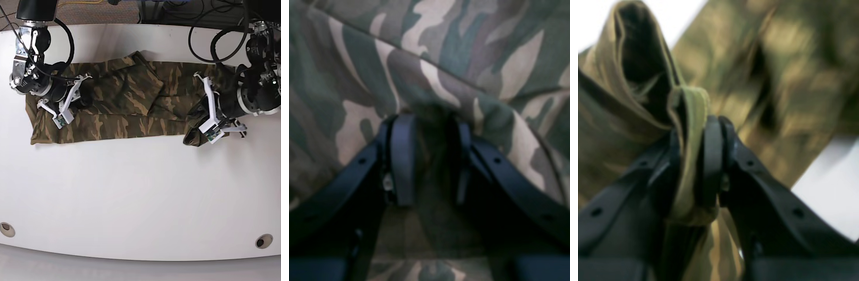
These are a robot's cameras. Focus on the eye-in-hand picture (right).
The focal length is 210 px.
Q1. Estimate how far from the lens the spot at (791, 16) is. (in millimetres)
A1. 227 millimetres

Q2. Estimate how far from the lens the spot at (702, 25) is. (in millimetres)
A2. 204 millimetres

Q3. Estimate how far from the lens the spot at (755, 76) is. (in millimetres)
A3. 214 millimetres

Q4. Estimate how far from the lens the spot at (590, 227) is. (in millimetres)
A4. 51 millimetres

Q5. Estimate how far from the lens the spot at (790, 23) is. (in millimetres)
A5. 226 millimetres

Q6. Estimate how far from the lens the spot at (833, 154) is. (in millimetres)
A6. 254 millimetres

